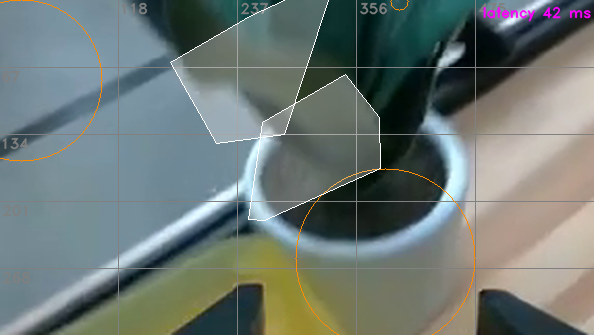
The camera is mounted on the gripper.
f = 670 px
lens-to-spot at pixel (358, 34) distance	22.0 cm
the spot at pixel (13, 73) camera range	179.3 cm
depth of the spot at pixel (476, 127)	40.4 cm
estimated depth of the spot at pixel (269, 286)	29.3 cm
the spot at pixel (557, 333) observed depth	8.5 cm
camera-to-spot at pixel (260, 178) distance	29.0 cm
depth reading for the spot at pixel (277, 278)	28.5 cm
